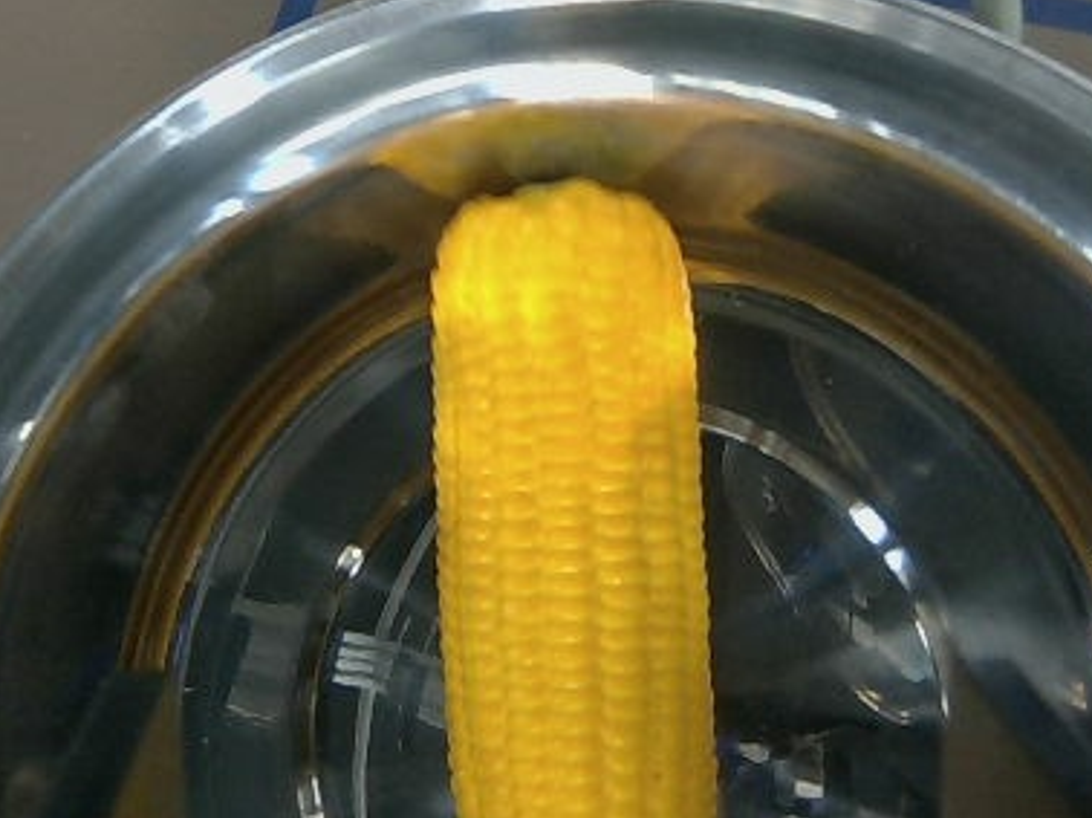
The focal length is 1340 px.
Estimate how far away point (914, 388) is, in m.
0.258
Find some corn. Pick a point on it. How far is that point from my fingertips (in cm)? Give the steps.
Where the fingertips would meet: pixel (550, 704), depth ≈ 16.0 cm
Corn: pixel (564, 336), depth ≈ 23.5 cm
Ahead = object depth - fingertip depth = 23.5 - 16.0 = 7.5 cm
Right of the fingertips ≈ 0.8 cm
Down from the fingertips ≈ -3.7 cm
Total distance = sqrt(ahead^2 + right^2 + down^2) = sqrt(7.5^2 + 0.8^2 + (-3.7)^2) = 8.4 cm
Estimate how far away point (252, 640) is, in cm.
27.5
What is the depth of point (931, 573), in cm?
26.1
